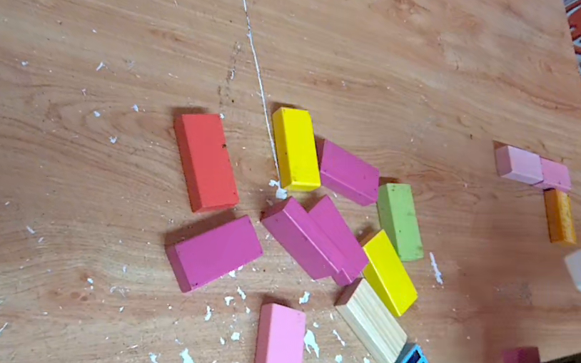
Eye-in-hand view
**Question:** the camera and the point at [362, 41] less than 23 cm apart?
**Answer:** Nope.

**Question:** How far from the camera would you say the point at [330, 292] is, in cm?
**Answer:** About 36.1 cm.

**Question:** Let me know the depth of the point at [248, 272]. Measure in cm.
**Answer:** About 32.2 cm.

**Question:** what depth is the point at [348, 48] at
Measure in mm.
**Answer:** About 458 mm.

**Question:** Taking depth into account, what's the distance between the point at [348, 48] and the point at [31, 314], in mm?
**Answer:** About 341 mm.

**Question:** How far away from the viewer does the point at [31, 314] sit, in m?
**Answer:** About 0.232 m.

